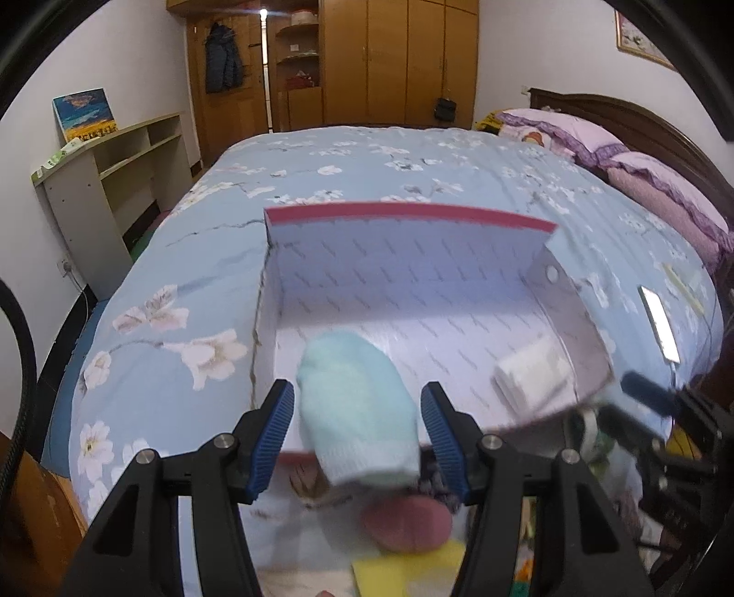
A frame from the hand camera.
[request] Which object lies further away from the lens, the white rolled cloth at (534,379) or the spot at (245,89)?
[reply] The spot at (245,89)
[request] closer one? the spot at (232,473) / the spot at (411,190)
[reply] The spot at (232,473)
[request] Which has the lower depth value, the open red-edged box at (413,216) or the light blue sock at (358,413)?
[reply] The light blue sock
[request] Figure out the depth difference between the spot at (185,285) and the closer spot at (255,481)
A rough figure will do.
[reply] 21 cm
